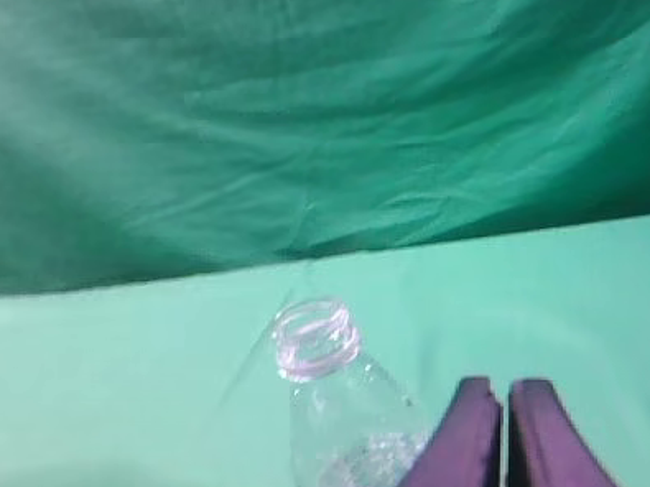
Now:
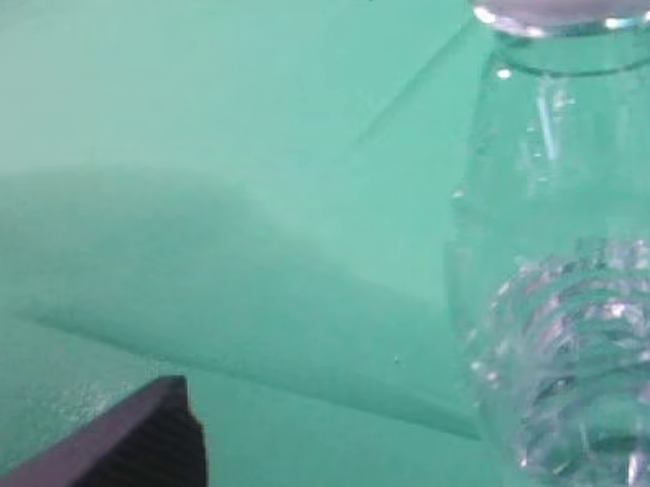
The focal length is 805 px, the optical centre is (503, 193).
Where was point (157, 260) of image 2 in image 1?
out of view
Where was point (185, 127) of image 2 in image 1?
[75, 428]
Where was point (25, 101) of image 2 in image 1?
out of view
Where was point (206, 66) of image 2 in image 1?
[78, 377]
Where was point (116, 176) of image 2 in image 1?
[30, 477]
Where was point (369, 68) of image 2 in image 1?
[211, 352]
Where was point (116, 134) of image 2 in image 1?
[18, 446]
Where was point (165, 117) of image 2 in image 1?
[55, 424]
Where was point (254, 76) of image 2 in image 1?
[120, 377]
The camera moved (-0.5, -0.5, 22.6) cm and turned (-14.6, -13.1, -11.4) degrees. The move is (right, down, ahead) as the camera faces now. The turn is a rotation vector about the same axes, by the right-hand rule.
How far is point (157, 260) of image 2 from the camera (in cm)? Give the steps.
Same point in image 1: out of view, so can't triangulate
Depth ≈ 35.9 cm
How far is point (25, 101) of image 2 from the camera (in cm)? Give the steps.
Same point in image 1: out of view, so can't triangulate
Depth ≈ 50.1 cm
